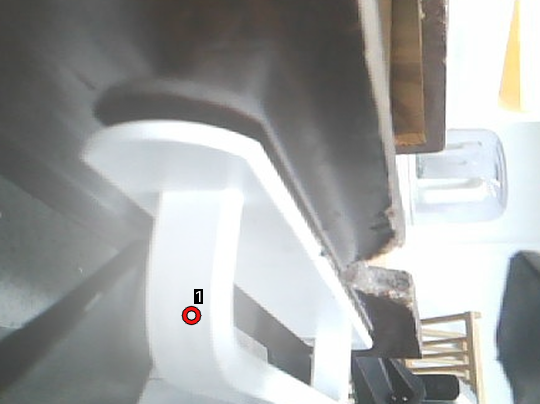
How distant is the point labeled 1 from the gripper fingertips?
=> 2.7 centimeters, roughly.
